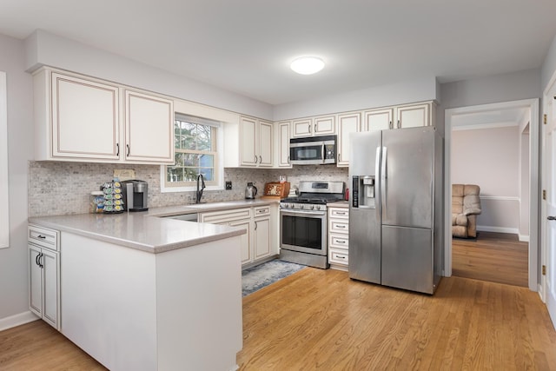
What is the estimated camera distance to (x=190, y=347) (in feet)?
5.49

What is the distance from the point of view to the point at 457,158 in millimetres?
6867

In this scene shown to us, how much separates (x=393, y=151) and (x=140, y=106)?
8.55 ft

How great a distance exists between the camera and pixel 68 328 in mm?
2166

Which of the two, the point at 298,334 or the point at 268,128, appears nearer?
the point at 298,334

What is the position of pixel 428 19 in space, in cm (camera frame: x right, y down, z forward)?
(108, -119, 223)

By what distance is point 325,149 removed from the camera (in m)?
4.27

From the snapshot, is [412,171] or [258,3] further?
[412,171]

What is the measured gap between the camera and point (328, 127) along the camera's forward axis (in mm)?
4273

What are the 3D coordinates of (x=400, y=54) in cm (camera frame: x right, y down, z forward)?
(112, -121, 285)

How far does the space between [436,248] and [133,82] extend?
349 cm

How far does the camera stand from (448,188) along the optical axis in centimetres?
369

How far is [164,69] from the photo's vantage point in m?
3.22

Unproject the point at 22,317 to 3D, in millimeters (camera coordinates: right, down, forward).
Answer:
(-2109, 1089, 2553)

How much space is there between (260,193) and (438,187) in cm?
264

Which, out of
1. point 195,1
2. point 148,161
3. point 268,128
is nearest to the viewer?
point 195,1

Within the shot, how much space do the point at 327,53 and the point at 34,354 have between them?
3.25 metres

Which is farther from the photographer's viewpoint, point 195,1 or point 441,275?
point 441,275

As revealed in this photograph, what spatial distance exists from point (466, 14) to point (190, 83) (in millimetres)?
2680

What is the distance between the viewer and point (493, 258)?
178 inches

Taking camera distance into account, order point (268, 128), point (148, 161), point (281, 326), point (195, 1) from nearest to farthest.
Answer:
point (195, 1), point (281, 326), point (148, 161), point (268, 128)

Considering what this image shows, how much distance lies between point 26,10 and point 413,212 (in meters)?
3.60

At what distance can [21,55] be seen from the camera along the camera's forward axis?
2.55 metres
